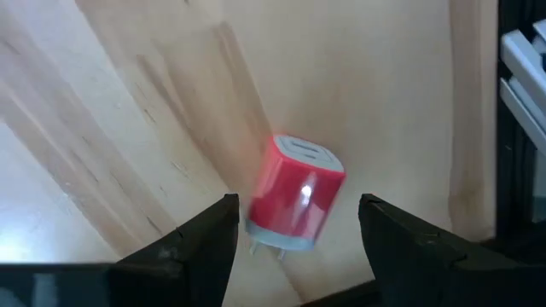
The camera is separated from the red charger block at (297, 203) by 98 mm.
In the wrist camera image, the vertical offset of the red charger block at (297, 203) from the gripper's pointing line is 6 mm up.
